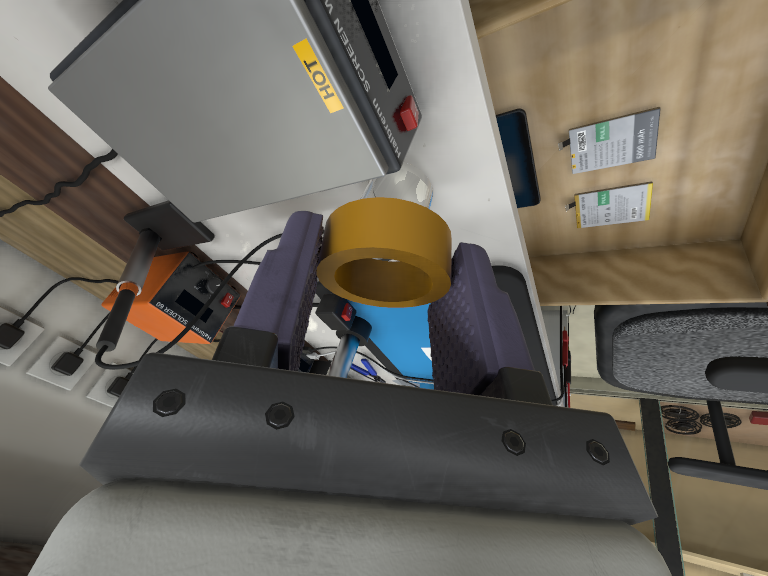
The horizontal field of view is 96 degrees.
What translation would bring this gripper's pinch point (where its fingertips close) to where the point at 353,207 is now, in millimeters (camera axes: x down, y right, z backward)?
(-18, -9, 22)

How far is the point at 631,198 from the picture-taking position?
0.467 metres

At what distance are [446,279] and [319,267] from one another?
0.042 m

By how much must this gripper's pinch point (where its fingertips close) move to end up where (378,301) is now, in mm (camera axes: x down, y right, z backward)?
(13, -1, -5)

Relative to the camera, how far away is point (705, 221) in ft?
1.536

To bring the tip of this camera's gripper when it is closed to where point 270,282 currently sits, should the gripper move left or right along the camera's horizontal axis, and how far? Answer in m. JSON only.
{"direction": "left", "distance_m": 0.028}

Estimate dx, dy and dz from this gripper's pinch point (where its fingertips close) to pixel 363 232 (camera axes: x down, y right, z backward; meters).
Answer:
(-0.009, -0.005, 0.028)

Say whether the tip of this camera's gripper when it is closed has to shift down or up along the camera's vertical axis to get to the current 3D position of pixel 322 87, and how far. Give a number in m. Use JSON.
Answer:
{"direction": "up", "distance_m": 0.083}

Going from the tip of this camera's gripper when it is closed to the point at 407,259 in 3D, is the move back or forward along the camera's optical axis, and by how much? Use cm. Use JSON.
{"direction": "back", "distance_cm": 2.7}

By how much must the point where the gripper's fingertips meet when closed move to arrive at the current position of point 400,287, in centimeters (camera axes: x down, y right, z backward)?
(0.7, 0.7, -0.6)

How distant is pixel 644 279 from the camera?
49.7 cm

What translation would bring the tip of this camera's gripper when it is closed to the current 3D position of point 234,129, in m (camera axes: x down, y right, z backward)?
(-0.079, -0.081, -0.059)

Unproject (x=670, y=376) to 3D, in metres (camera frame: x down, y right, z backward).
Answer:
(0.224, 0.726, -0.884)

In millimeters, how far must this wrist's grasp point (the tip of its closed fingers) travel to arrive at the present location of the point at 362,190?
180

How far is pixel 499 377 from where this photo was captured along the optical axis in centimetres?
8.4

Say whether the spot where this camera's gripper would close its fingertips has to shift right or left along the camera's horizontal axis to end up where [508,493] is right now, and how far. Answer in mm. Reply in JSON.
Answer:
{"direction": "right", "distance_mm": 22}

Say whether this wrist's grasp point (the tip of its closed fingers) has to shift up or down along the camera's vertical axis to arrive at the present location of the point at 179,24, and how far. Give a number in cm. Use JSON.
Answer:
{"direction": "up", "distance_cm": 10.7}

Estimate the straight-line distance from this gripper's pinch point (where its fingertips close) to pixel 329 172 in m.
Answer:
0.091

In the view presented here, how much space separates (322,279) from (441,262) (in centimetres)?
4.2

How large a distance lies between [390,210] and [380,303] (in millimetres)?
44
